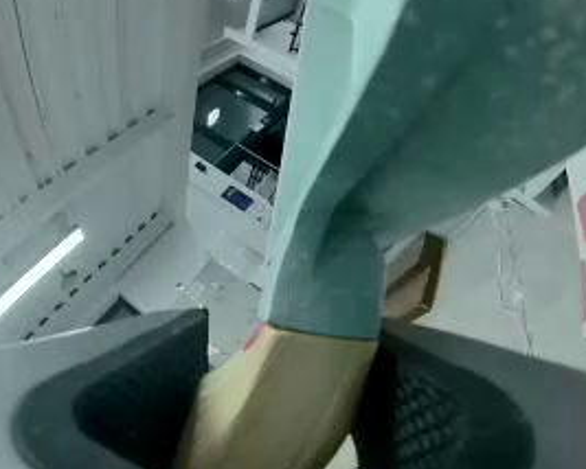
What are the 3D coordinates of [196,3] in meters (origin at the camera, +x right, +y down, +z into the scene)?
(-0.751, -1.754, 2.078)

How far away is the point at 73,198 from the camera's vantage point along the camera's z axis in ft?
7.912

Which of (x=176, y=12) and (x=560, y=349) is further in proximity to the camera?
(x=176, y=12)

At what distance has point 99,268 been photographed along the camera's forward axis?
3660 millimetres

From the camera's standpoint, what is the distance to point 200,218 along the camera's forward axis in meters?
4.505

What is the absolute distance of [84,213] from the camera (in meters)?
2.779

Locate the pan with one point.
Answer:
(479, 40)

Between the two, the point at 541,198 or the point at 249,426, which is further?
the point at 541,198

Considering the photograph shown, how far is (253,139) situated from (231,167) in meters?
0.668

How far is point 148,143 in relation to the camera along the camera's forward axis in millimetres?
3005

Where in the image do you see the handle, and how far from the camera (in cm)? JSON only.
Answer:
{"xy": [275, 399], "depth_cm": 7.2}

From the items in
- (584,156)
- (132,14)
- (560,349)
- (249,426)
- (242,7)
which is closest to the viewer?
(249,426)

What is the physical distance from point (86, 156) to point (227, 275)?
2183mm

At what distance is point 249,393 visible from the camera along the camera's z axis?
0.072m

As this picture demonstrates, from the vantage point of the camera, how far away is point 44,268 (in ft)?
7.421

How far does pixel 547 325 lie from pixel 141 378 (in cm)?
165.6

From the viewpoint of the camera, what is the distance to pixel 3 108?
145.5 cm

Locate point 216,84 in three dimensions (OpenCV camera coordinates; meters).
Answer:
(-1.447, -2.772, 5.639)

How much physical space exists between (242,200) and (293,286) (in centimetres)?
481.5
